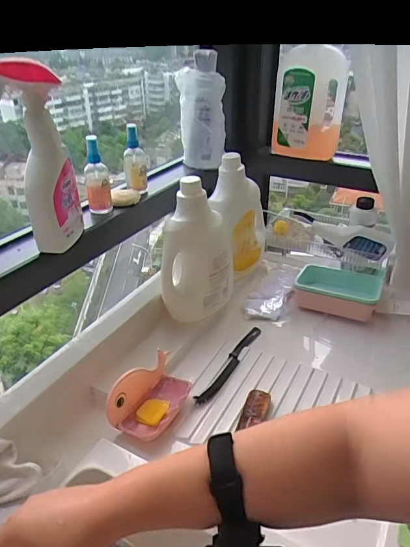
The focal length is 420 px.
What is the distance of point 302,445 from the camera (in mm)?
349

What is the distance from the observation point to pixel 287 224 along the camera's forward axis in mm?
1095

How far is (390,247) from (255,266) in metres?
0.301

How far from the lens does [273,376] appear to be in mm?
731

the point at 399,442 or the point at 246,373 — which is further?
the point at 246,373

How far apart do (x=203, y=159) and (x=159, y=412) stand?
57.4cm

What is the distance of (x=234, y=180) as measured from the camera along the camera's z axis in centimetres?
89.3

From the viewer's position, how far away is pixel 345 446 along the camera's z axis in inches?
13.14

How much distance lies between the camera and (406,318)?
0.845m

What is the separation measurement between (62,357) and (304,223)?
70.0cm

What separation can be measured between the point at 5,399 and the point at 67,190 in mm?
335

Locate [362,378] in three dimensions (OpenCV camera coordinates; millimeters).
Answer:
(275, 183, 733)

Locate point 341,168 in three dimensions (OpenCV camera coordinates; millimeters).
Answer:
(323, -249, 991)

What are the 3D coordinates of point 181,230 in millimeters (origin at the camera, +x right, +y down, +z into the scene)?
(-45, -81, 786)

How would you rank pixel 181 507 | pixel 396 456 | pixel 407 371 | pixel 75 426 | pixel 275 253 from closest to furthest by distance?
pixel 396 456 → pixel 181 507 → pixel 75 426 → pixel 407 371 → pixel 275 253

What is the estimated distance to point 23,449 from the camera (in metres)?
0.625

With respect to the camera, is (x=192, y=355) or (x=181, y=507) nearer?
(x=181, y=507)

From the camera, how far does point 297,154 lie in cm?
102.1

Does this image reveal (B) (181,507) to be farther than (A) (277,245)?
No

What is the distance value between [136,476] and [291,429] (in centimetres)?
14.6

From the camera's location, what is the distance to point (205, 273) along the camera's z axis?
0.829m

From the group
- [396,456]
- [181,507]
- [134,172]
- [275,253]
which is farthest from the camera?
[275,253]

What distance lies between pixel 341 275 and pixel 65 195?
24.55 inches
